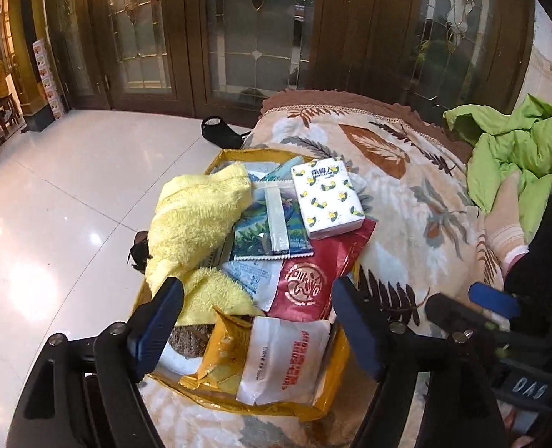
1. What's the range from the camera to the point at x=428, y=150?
Roughly 44.4 cm.
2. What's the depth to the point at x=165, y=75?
Roughly 108.1 cm.
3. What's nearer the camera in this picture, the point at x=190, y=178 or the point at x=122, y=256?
The point at x=190, y=178.
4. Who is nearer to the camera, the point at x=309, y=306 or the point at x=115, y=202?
The point at x=309, y=306.
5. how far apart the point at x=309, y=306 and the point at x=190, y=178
Roughly 15.5 cm.
